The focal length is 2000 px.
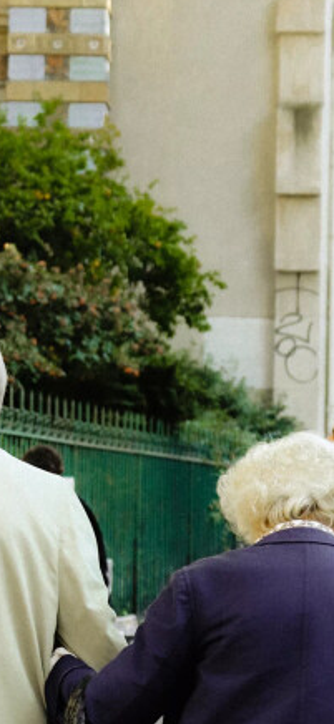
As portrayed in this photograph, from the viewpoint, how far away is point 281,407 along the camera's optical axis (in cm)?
2212

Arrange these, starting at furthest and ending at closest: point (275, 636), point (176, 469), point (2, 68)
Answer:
point (2, 68) > point (176, 469) > point (275, 636)

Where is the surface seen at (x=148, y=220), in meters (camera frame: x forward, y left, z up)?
(19.83, 0.18, 1.40)

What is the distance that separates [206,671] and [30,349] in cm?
1393

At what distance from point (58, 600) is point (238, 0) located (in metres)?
20.0

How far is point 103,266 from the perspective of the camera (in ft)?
62.5

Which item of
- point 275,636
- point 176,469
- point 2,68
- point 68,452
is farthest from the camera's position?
point 2,68

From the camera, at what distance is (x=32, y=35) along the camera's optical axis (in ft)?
73.2

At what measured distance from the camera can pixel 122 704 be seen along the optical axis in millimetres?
3431

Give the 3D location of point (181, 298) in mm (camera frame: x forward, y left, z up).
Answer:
(20096, -149, 640)

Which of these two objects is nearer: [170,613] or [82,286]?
[170,613]

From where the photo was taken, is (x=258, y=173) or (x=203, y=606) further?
(x=258, y=173)

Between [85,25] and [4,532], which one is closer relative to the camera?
[4,532]

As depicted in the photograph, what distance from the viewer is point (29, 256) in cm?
1902

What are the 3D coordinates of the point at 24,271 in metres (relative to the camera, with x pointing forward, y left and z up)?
(17.78, 1.27, 0.80)

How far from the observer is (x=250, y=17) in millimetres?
23163

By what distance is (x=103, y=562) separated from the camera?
9.93 meters

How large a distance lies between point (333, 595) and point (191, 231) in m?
19.9

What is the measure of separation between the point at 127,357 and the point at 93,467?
2.75 m

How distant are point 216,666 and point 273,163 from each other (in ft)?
65.5

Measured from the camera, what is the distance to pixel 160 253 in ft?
65.0

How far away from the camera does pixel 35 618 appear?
12.1 ft

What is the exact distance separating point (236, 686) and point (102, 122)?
19.5 metres
